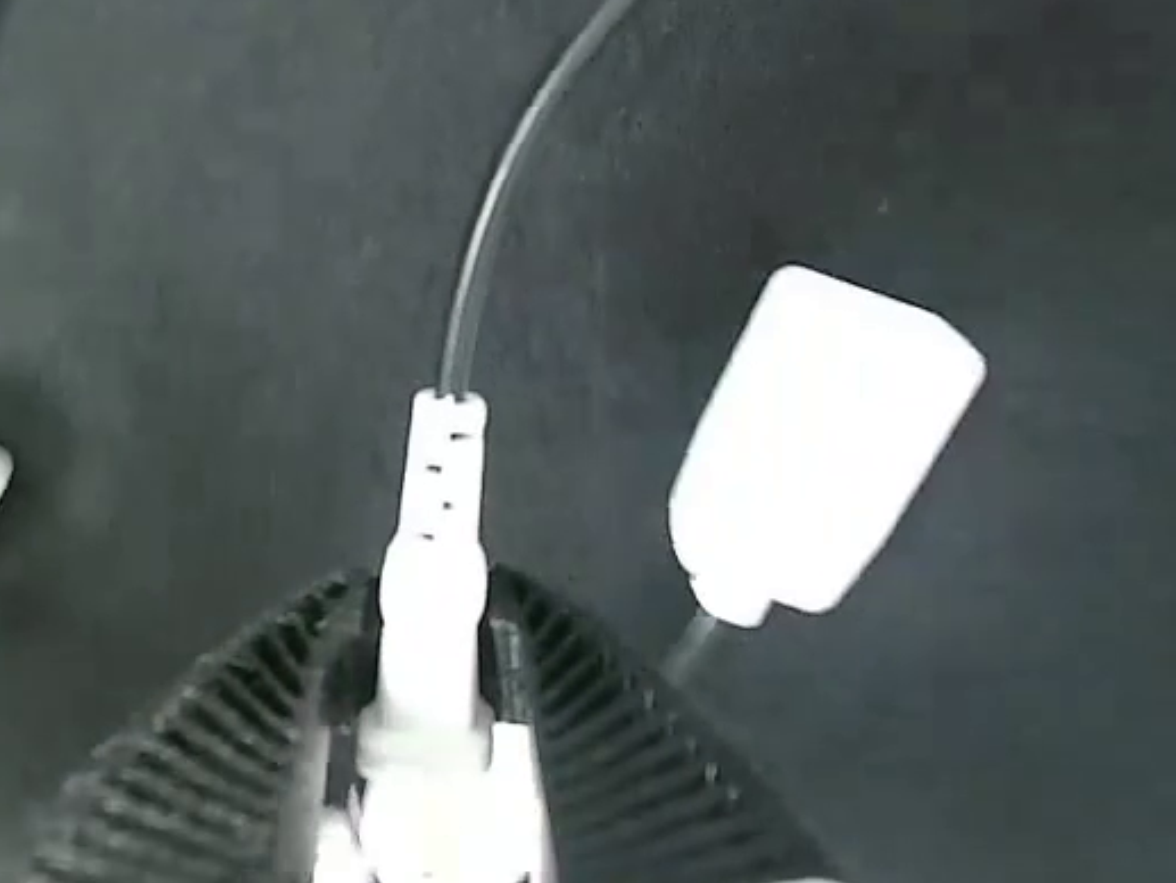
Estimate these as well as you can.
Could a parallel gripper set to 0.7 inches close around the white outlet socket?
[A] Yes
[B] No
B
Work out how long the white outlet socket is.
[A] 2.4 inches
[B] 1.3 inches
A
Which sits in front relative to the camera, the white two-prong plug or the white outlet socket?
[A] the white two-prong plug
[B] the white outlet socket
A
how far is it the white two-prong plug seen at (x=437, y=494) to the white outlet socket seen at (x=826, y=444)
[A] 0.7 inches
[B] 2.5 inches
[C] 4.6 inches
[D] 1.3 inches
B
